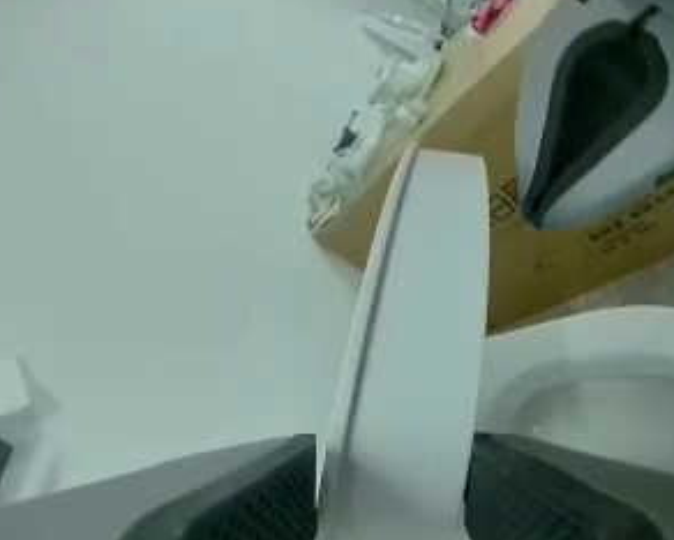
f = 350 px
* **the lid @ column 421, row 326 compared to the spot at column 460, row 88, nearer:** lid @ column 421, row 326
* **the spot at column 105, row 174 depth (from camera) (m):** 0.723
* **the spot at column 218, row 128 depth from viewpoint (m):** 0.950
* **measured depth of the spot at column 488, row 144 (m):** 0.591
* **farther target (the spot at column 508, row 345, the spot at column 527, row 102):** spot at column 508, row 345
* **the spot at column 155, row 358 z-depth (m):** 0.632
